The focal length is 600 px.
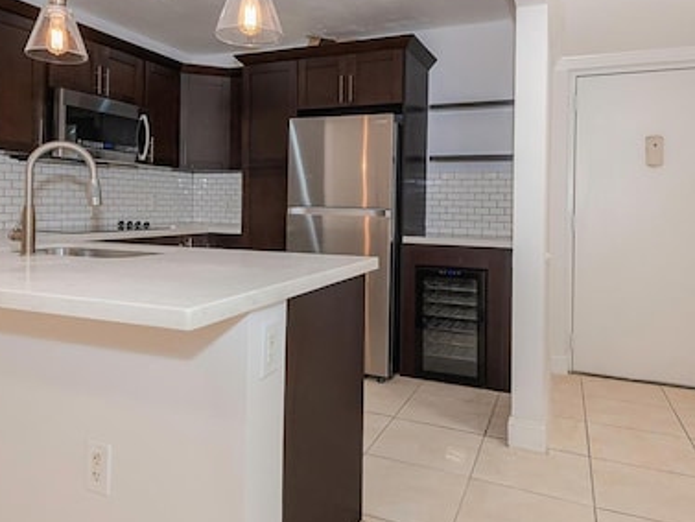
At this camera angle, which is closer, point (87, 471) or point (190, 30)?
point (87, 471)

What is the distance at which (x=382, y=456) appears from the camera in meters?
2.73

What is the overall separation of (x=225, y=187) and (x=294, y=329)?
3805 mm

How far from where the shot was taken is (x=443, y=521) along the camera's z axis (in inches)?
85.8

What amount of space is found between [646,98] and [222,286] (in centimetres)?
361

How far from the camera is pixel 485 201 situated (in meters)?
4.29

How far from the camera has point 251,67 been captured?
427cm

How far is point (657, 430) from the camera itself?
3233mm

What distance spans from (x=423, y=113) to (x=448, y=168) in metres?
0.44

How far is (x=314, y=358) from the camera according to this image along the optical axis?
1.68m

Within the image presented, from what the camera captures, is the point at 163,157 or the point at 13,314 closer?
the point at 13,314

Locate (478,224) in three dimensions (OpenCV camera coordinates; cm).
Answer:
(91, -26, 432)

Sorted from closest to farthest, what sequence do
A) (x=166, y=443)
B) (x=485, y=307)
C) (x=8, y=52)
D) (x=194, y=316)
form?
(x=194, y=316) → (x=166, y=443) → (x=8, y=52) → (x=485, y=307)

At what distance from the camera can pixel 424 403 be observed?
11.6 ft

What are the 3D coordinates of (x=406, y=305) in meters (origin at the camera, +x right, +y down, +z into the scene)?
(0.38, 0.29, 4.00)

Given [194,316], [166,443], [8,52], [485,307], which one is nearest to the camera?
[194,316]

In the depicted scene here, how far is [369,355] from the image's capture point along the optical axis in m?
3.94

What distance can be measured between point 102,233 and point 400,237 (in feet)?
6.70

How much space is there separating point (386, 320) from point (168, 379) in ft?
8.64

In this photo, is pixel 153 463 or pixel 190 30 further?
pixel 190 30

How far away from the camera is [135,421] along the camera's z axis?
4.65 ft

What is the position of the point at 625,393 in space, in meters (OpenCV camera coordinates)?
(1.69, 0.81, 3.86)

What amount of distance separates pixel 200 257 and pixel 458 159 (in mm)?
2704
